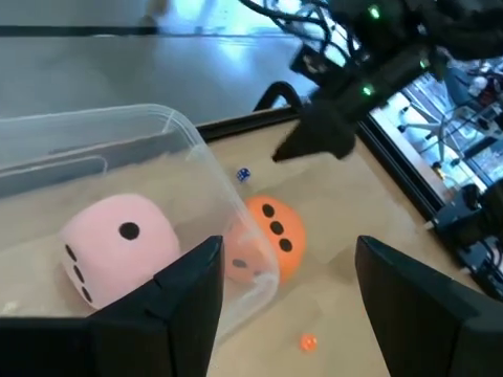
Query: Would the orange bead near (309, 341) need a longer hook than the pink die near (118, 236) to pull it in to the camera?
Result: Yes
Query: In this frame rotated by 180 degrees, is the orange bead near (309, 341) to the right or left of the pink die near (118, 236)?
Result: Left
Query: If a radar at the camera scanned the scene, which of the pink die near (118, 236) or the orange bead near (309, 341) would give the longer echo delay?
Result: The orange bead
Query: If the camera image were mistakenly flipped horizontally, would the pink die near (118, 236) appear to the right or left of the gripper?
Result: Right
